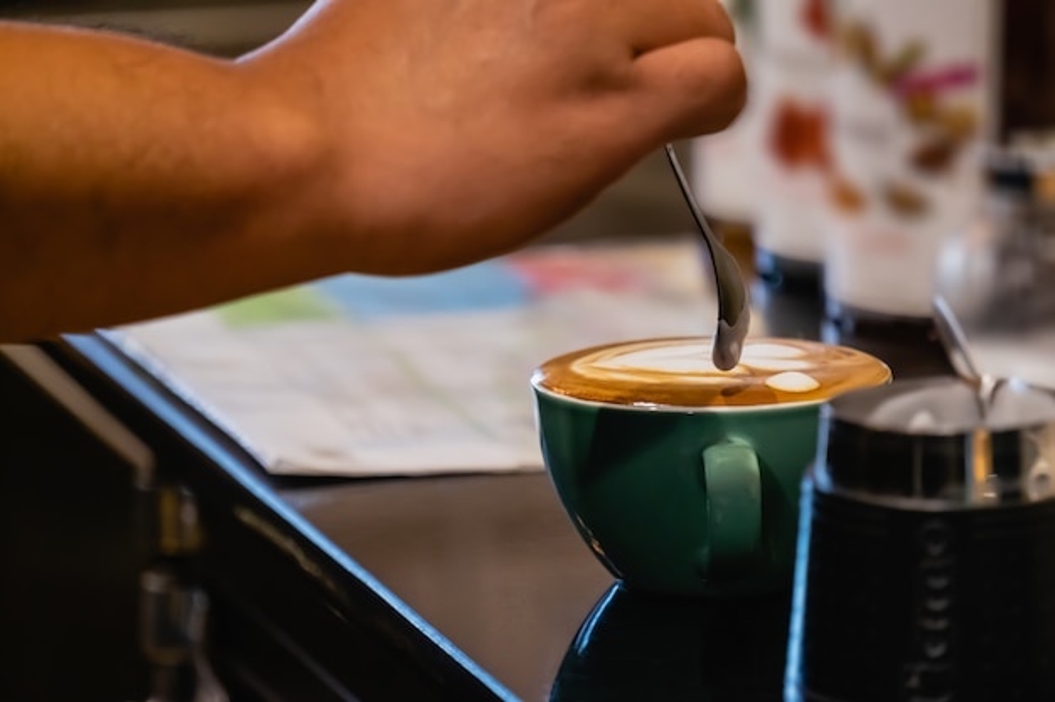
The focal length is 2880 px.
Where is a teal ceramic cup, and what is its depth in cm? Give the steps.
Pixel: (690, 453)
Edges: (555, 483), (888, 379)
Size in pixels = sqrt((888 - 555)^2 + (483 - 379)^2) = 349 px
Actual size: about 10.2 cm
Distance = focal length * actual size / size in pixels = 2880 * 10.2 / 349 = 84.2 cm
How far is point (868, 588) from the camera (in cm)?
71.9
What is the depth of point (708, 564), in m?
0.838
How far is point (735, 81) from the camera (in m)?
0.830
